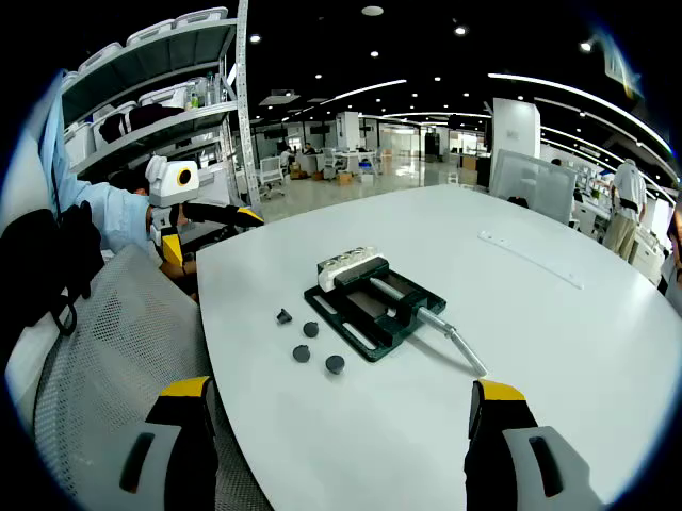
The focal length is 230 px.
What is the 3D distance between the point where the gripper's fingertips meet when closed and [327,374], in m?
0.094

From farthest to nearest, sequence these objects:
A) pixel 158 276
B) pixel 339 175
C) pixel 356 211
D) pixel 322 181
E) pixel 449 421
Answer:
pixel 322 181, pixel 339 175, pixel 356 211, pixel 158 276, pixel 449 421

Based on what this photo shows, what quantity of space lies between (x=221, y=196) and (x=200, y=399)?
1.234 meters

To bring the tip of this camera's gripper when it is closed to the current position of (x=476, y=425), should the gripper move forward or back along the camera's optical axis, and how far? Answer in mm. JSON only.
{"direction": "back", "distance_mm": 62}

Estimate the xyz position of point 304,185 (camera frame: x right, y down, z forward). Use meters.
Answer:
(-0.842, -1.803, 4.440)

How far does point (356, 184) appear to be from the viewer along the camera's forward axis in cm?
412.0

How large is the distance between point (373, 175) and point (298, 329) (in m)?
4.693

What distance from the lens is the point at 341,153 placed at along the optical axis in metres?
4.117

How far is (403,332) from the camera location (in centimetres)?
22.6

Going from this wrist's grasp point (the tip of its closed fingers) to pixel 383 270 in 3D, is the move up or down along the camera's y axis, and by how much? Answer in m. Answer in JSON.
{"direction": "up", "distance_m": 0.062}

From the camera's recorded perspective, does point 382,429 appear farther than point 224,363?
No

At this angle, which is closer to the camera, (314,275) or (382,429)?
(382,429)

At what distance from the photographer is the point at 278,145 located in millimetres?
4922

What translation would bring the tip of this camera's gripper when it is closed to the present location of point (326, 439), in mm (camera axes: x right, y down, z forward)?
(-19, 78, 23)

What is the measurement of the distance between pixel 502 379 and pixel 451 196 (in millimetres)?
819

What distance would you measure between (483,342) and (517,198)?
972 mm

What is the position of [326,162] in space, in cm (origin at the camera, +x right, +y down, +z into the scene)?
(-37.5, -232.1, 437.6)

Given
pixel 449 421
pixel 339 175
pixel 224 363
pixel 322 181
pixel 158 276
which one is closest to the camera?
pixel 449 421

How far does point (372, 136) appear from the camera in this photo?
200.07 inches

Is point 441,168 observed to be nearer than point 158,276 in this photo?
No

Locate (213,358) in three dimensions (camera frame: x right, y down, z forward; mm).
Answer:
(-157, 104, 223)

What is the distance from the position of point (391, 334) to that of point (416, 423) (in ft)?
0.307

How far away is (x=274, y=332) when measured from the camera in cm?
25.9

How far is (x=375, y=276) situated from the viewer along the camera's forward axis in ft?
0.951

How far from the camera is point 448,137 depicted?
15.896ft

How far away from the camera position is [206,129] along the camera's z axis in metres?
1.070

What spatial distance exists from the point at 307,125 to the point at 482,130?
4.642m
